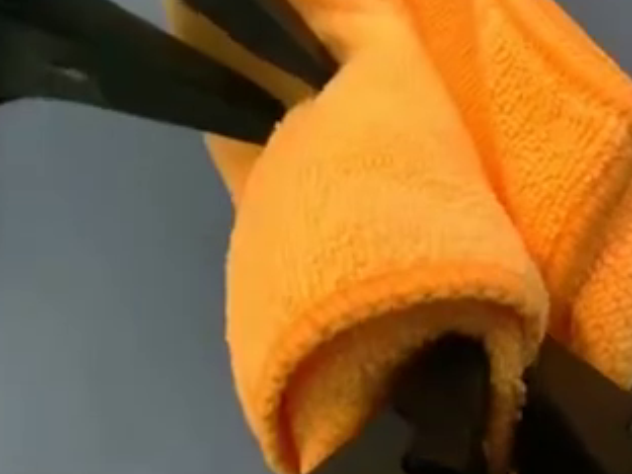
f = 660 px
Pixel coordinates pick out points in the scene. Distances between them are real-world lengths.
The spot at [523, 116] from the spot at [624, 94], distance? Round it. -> 2 centimetres
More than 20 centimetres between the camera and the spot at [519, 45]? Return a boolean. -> false
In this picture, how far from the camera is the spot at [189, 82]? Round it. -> 13 centimetres
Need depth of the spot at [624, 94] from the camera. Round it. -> 10 centimetres
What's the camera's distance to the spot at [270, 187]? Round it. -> 11 centimetres
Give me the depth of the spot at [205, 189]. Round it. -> 19 centimetres
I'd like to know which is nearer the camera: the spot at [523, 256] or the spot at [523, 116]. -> the spot at [523, 256]
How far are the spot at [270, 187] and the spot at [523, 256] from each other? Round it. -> 4 centimetres
